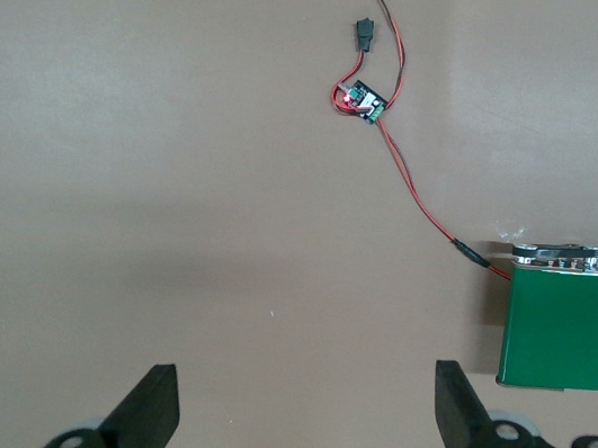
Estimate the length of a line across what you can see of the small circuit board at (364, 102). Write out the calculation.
Physical size ≈ 5.1 cm
Opposite edges: (348, 89), (380, 114)
Size in pixels = √((380 - 348)² + (114 - 89)²) = 41 px
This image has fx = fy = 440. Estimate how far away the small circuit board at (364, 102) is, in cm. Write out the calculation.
Depth = focal length × physical size / size in pixels = 440 × 5.1 / 41 = 54.7 cm
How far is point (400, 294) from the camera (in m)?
0.596
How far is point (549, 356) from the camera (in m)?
0.536
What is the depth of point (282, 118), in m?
0.564
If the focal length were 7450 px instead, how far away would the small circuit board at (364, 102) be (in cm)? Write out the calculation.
Depth = focal length × physical size / size in pixels = 7450 × 5.1 / 41 = 926.7 cm
